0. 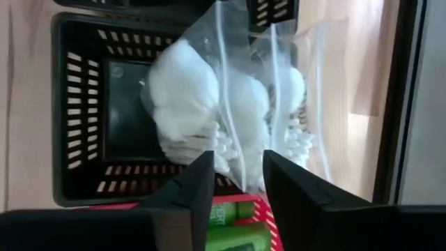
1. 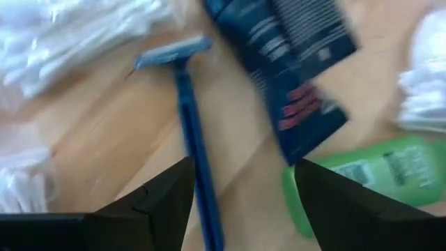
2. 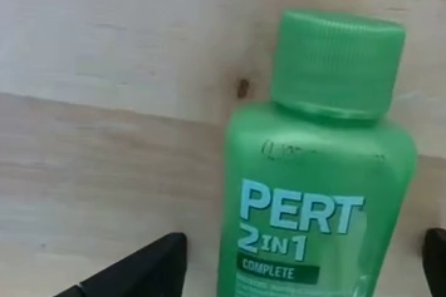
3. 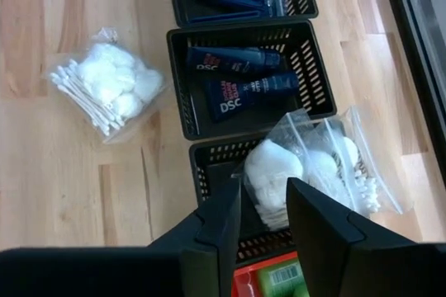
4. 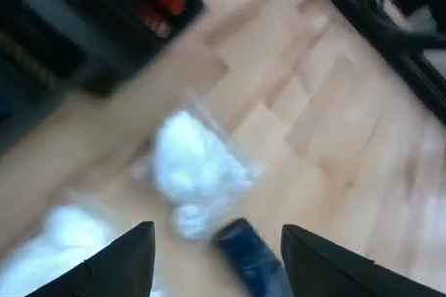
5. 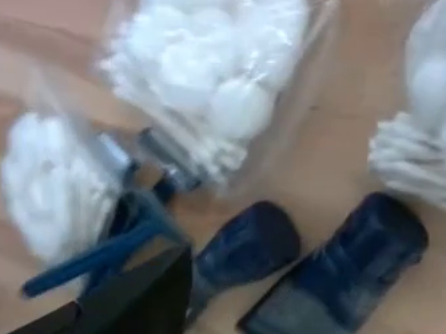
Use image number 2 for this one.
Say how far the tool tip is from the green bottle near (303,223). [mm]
about 38 millimetres
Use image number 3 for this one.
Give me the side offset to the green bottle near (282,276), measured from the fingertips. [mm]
right 27 millimetres
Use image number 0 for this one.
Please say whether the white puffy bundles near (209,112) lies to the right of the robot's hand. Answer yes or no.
no
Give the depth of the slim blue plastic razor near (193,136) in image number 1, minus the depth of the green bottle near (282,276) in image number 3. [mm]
-136 millimetres
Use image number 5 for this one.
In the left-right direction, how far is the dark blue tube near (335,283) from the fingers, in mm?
right 7 millimetres
